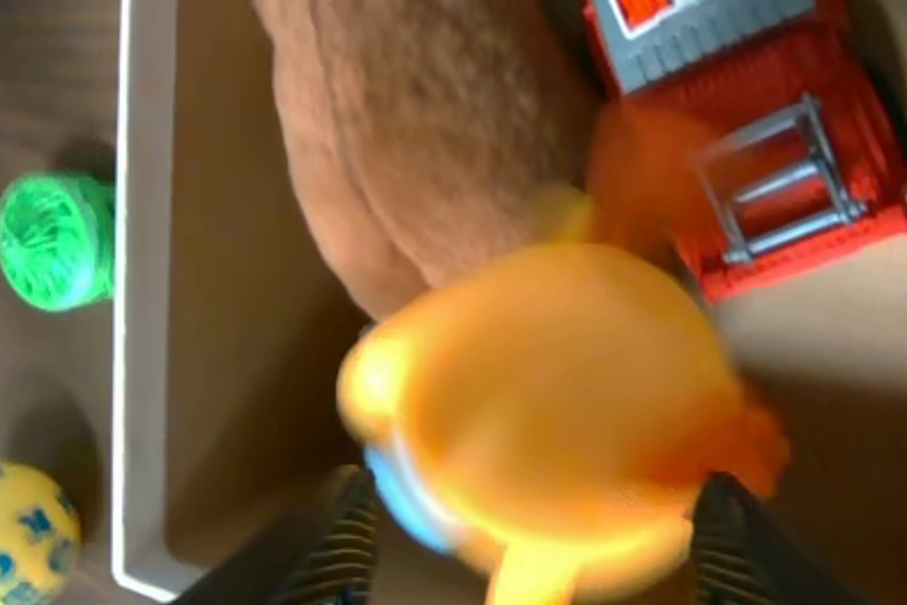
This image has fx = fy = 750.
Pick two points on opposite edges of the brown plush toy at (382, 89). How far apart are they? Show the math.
Physical size: about 6.2 cm
Edge pixels: (284, 132), (544, 20)
Size in pixels = sqrt((544 - 284)^2 + (132 - 20)^2) = 283 px
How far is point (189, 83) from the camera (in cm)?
16.7
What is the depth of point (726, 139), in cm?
14.6
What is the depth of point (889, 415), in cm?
20.3
